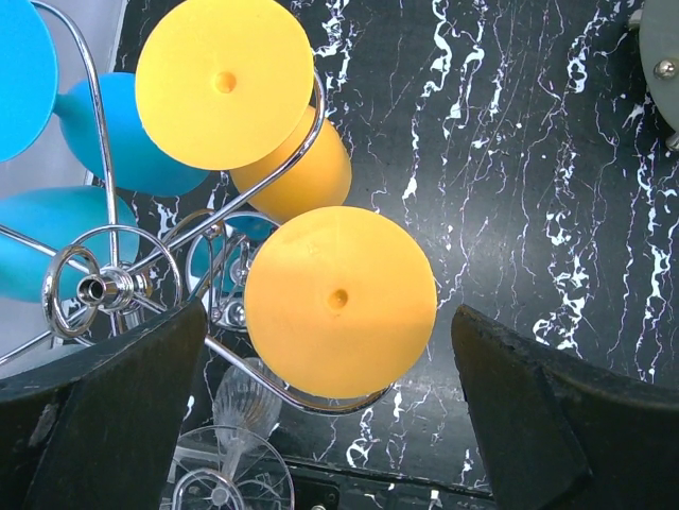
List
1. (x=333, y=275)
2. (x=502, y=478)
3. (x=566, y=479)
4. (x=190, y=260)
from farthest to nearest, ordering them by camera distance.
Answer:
(x=190, y=260) > (x=333, y=275) > (x=502, y=478) > (x=566, y=479)

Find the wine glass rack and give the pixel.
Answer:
(101, 287)

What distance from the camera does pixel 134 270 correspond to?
0.596 feet

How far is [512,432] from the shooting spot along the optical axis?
0.323ft

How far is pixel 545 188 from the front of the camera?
505 millimetres

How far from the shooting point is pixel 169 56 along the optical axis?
0.17m

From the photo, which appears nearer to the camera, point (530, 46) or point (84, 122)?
point (84, 122)

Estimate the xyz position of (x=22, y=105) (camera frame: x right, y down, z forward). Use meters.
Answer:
(-0.127, -0.062, 0.169)

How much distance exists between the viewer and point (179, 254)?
49.9 cm

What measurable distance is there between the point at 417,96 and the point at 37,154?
0.44m

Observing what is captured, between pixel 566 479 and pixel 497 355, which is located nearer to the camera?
pixel 566 479

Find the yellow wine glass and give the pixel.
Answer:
[340,301]

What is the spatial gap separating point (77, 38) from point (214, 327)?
1.223ft

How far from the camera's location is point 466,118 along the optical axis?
1.658 ft

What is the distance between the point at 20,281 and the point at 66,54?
13.83 inches

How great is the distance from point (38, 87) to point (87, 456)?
0.514ft

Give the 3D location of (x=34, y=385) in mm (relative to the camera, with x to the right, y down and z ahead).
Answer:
(-54, 23, 74)

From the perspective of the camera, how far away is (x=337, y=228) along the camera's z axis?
0.17 m

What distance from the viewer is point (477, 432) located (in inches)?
4.80
